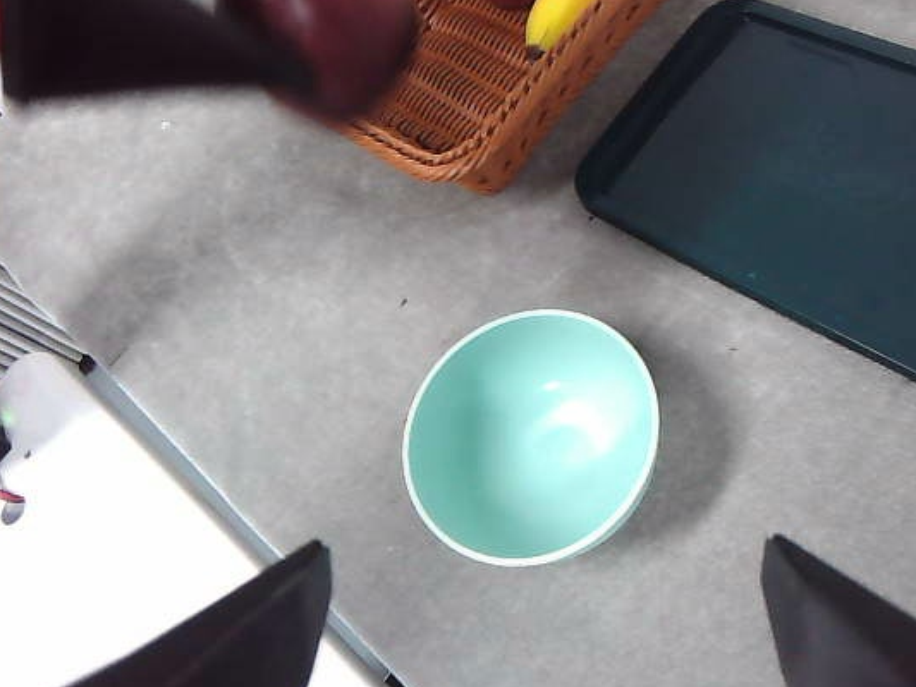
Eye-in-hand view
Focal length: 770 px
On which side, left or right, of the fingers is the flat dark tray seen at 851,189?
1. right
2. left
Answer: 1. right
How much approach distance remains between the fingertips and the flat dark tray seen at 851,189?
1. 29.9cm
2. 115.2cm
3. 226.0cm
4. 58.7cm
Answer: 1. 29.9cm
